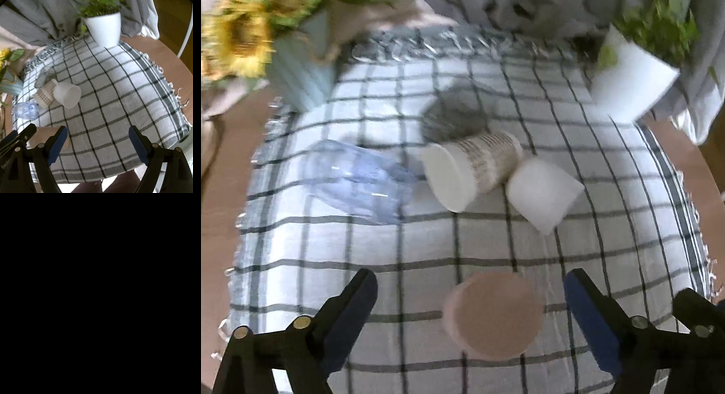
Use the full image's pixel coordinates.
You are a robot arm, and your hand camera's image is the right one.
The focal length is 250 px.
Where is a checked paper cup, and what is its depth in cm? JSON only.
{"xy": [474, 170], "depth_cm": 22.9}
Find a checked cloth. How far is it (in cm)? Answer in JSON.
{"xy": [392, 244], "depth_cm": 25.6}
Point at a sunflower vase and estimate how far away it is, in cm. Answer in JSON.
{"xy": [299, 61], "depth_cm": 24.4}
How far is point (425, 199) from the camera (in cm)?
28.3
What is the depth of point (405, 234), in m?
0.262
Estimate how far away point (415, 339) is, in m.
0.215
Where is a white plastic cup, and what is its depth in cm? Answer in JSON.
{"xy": [545, 193], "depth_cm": 23.2}
